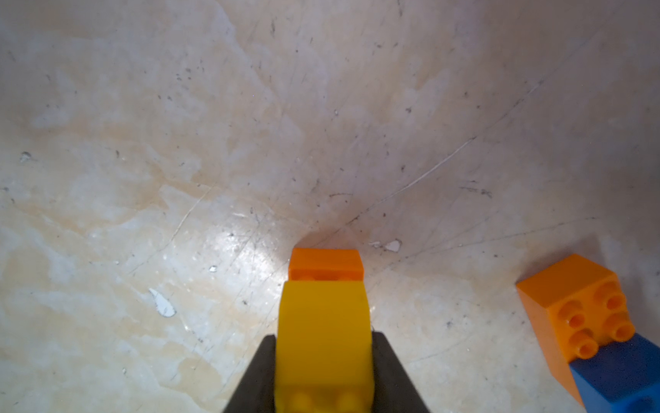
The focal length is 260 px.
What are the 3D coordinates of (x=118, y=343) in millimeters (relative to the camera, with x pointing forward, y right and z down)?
(131, -112, 67)

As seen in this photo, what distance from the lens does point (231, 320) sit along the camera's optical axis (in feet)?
0.432

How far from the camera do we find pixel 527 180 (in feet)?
0.405

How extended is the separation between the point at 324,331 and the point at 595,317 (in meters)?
0.125

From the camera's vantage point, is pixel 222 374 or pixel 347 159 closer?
pixel 347 159

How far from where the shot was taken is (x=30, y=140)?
0.349 feet

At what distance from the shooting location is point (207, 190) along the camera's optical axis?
0.115 meters

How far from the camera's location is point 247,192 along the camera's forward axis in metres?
0.117

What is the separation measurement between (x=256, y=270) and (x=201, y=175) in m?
0.049

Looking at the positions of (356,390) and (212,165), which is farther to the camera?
(212,165)

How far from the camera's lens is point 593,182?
0.412 feet

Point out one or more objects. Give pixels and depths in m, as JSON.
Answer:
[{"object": "yellow brick", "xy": [323, 340], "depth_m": 0.083}, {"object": "orange brick", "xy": [324, 262], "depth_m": 0.112}]

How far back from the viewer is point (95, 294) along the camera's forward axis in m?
0.124

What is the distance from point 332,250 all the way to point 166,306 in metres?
0.089

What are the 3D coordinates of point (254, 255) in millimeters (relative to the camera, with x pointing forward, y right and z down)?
(124, -37, 22)

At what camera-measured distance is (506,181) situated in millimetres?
123
